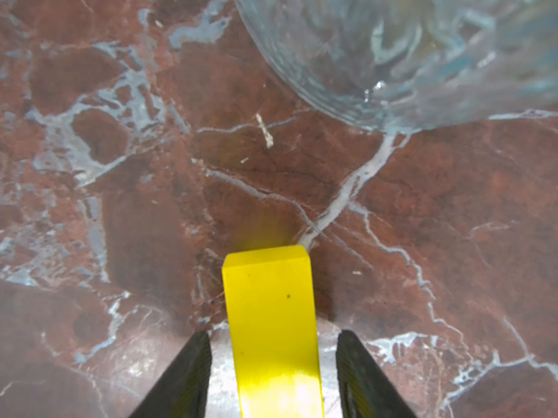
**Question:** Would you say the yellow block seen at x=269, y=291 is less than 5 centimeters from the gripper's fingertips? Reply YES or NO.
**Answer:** YES

